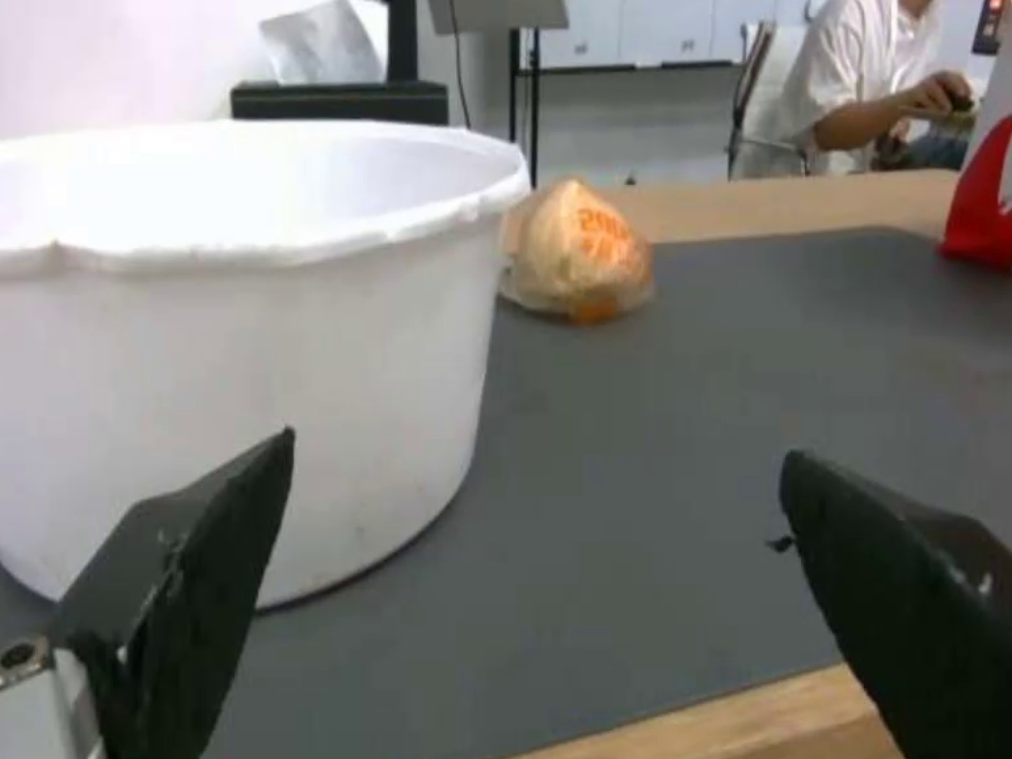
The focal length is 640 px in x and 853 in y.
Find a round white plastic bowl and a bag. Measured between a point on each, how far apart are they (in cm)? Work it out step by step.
Round white plastic bowl: at (108, 308), depth ≈ 14.1 cm
Bag: at (580, 266), depth ≈ 38.0 cm
Offset across the image ≈ 15.5 cm
Depth offset = 38.0 - 14.1 = 23.9 cm
Distance = sqrt(offset across the image^2 + depth offset^2) = sqrt(15.5^2 + 23.9^2) = 28.5 cm
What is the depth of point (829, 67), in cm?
196.9
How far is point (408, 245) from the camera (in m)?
0.164
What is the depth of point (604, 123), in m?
3.023
